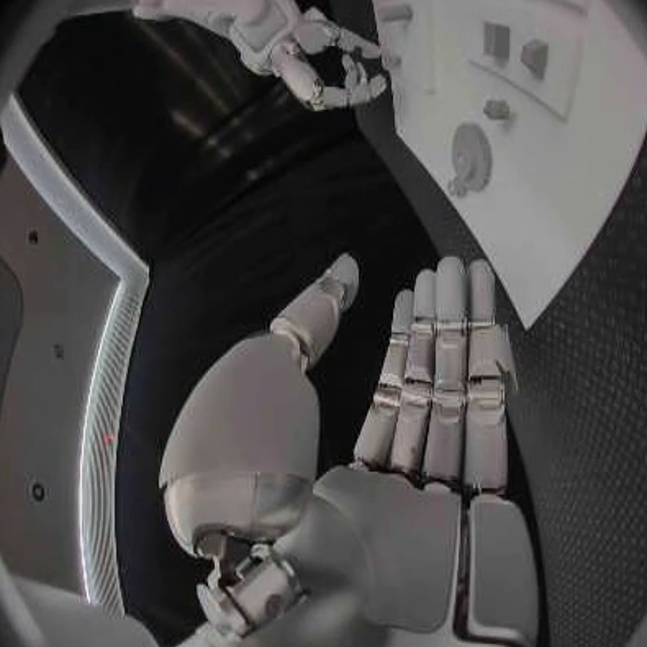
closest between the point at (516, 264) and the point at (467, 221) = the point at (516, 264)
direct distance the point at (533, 451)–the point at (467, 221) = 27.0 centimeters
distance from the point at (402, 141) to the point at (384, 144) = 13.9 centimeters
nearer to lens (the point at (502, 141) / the point at (482, 239)) = the point at (502, 141)
camera-to-point at (402, 141) distance = 37.9 centimeters
the point at (384, 144) camera range = 49.6 centimeters
